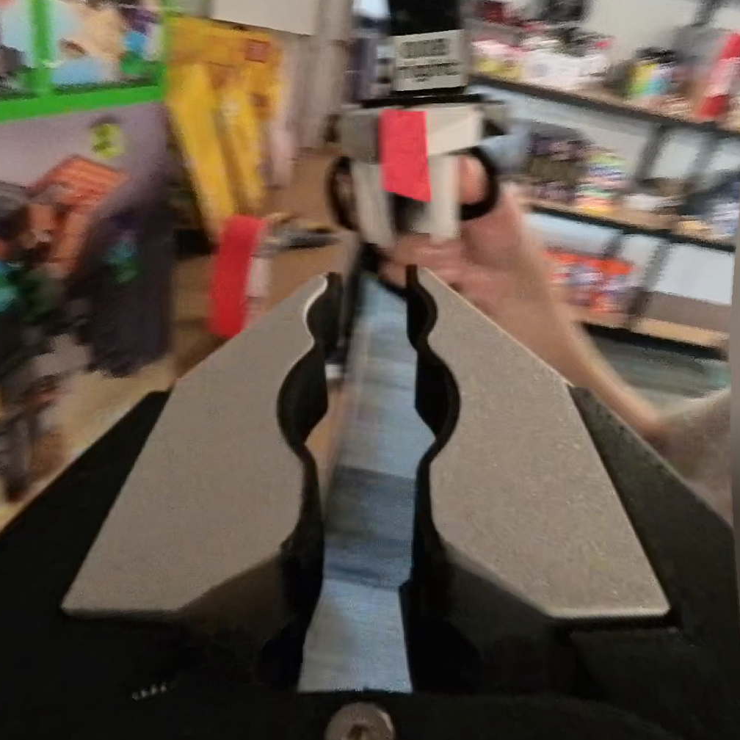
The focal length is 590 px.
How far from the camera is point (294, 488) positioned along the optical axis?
0.080 metres

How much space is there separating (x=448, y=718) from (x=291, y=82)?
0.763 meters

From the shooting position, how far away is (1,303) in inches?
7.53

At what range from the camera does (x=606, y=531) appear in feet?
0.241

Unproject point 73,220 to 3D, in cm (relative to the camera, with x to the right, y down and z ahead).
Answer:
(-10.3, -5.3, 20.6)

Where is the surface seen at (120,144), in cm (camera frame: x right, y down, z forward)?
(-9.0, -8.3, 21.2)

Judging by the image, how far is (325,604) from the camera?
163.9 cm

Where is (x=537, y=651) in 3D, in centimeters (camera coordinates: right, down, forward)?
(1.8, 2.9, 6.4)

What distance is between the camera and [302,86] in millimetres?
748

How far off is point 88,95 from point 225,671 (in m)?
0.194

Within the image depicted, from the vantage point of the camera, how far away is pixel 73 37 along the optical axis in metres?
0.177

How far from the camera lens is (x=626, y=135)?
3.178 meters

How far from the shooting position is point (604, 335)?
3229mm

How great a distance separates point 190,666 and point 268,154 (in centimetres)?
72.1

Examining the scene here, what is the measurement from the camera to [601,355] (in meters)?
3.074
